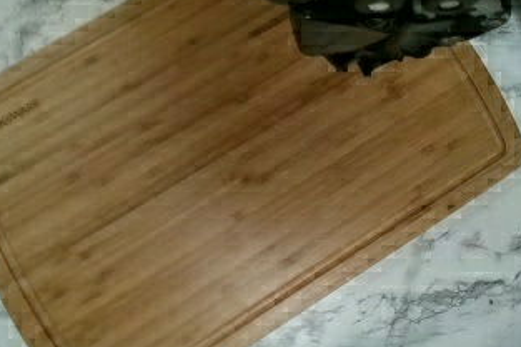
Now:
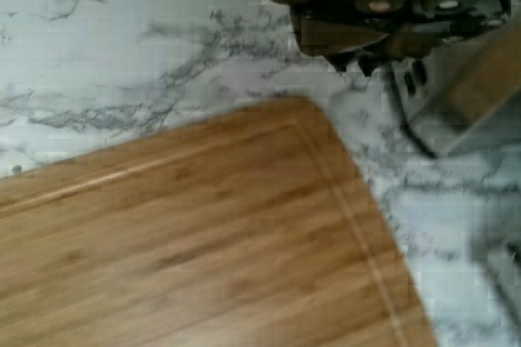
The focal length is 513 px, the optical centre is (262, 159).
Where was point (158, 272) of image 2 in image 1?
[254, 38]
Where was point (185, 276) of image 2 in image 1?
[274, 37]
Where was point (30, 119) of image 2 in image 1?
out of view
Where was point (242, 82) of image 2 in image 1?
out of view
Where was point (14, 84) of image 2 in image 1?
out of view
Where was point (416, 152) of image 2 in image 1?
out of view
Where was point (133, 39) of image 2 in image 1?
out of view
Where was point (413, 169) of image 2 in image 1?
out of view
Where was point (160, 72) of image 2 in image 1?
out of view
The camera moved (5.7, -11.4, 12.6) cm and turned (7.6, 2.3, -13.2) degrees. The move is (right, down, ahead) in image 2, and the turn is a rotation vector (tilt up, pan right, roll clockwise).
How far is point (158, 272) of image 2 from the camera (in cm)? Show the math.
Same point in image 1: (254, 38)
Lens distortion: small
With the camera's turn undone = (254, 38) rotated by (-7.6, -2.3, 13.2) degrees = (253, 106)
Disparity in y = 106 - 272 = -166 px
Pixels from centre = 106 - 159 = -53 px
Depth = (focal length * move down - pixels from centre * move ahead) / disparity = (513 * (-11.4) - (-53) * 12.6) / (-166) = (-5848.2 - (-667.8)) / (-166) = -5180.4 / (-166) = 31.2 cm
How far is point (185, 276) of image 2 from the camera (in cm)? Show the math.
Same point in image 1: (274, 37)
Lens distortion: small
With the camera's turn undone = (274, 37) rotated by (-7.6, -2.3, 13.2) degrees = (273, 110)
Disparity in y = 110 - 276 = -166 px
Pixels from centre = 110 - 159 = -49 px
Depth = (focal length * move down - pixels from centre * move ahead) / disparity = (513 * (-11.4) - (-49) * 12.6) / (-166) = (-5848.2 - (-617.4)) / (-166) = -5230.8 / (-166) = 31.5 cm
